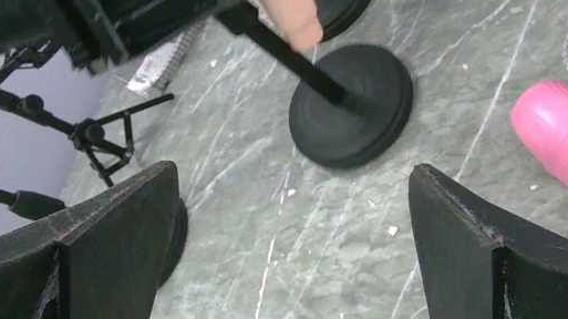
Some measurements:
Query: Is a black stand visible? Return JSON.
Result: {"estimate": true}
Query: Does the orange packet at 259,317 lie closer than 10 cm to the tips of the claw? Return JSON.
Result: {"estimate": null}
